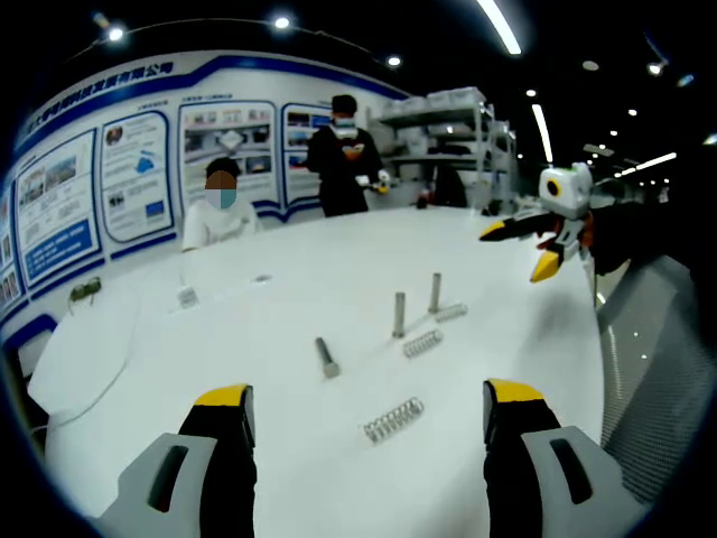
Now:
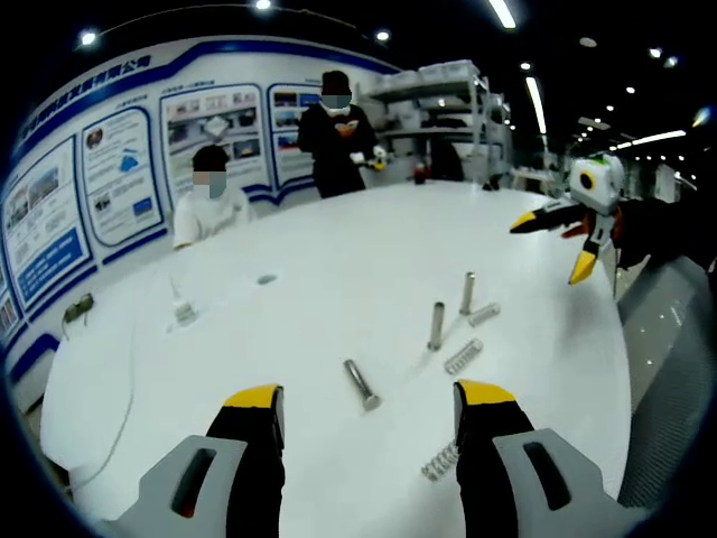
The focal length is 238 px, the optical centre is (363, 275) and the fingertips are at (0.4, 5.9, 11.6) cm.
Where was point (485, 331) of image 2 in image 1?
[449, 325]
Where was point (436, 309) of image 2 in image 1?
[397, 300]
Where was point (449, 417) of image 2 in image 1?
[416, 395]
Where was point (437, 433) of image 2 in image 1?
[386, 400]
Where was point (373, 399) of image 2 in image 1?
[333, 367]
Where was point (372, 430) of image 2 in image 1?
[329, 393]
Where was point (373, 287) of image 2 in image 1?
[353, 288]
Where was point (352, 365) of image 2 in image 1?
[321, 343]
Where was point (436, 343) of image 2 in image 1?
[399, 332]
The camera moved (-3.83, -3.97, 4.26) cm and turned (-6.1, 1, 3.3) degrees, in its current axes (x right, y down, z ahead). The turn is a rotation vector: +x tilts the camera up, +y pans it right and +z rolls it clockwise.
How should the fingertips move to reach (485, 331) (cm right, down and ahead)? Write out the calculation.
In image 1: (449, 325)
Lens distortion: too large to triangulate
Depth by eye ≈ 26.0 cm
Right of the camera ≈ 15.0 cm
Down from the camera ≈ 6.9 cm
Offset = (right, down, depth) − fingertips = (15.0, 6.9, 26.0) − (0.4, 5.9, 11.6) = (14.6, 1.0, 14.4) cm
Between the fingers? no
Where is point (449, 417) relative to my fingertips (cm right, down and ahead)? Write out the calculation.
In image 1: (416, 395)
Lens distortion: too large to triangulate
Depth by eye ≈ 17.1 cm
Right of the camera ≈ 7.5 cm
Down from the camera ≈ 12.4 cm
Offset = (right, down, depth) − fingertips = (7.5, 12.4, 17.1) − (0.4, 5.9, 11.6) = (7.1, 6.5, 5.5) cm
Between the fingers? no
